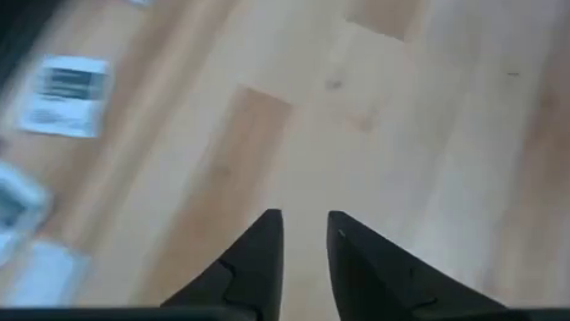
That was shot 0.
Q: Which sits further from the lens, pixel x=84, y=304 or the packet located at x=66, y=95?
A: The packet located at x=66, y=95.
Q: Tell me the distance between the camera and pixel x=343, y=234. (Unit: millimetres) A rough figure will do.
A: Roughly 89 millimeters.
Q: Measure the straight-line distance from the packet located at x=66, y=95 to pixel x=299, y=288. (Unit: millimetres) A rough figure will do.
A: Roughly 194 millimeters.
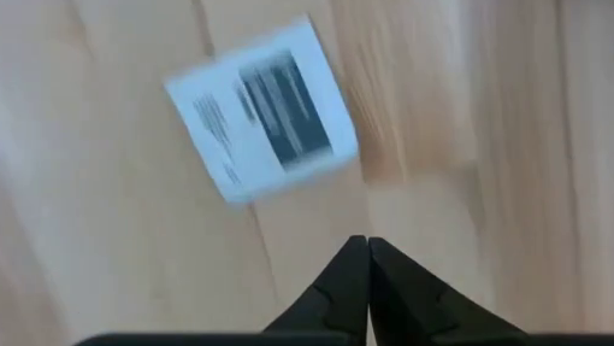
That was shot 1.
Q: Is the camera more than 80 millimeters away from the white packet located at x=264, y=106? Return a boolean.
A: True
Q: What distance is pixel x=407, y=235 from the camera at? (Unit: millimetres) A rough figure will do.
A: Roughly 147 millimeters.
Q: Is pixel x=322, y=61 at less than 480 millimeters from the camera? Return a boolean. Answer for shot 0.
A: True
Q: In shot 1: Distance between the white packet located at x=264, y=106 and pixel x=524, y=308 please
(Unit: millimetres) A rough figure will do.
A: Roughly 128 millimeters.
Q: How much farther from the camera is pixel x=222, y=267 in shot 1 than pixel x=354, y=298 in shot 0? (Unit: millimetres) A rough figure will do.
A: 74 millimeters.
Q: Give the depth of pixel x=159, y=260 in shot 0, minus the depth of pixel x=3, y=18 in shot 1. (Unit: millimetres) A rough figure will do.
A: 83 millimeters.
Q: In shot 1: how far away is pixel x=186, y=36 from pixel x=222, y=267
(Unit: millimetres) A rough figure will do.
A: Roughly 87 millimeters.
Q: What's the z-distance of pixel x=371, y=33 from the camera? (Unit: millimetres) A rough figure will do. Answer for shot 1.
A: Roughly 134 millimeters.
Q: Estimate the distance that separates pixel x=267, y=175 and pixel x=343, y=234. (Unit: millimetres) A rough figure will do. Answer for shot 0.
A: Roughly 155 millimeters.
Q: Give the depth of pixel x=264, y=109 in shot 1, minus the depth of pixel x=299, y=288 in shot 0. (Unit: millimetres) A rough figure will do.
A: -81 millimeters.
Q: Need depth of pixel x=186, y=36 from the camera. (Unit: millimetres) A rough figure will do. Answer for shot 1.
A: Roughly 140 millimeters.
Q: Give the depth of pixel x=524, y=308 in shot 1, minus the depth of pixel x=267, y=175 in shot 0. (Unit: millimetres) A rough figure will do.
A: -93 millimeters.
